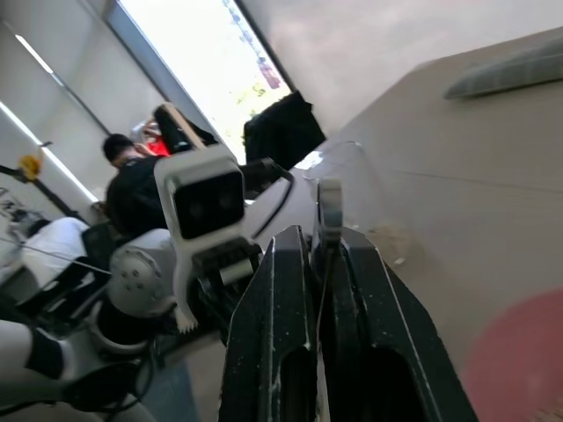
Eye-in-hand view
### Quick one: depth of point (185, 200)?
Looks like 7.8 inches.

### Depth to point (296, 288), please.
Looks like 2.6 inches.

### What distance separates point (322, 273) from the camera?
I'd estimate 2.7 inches.

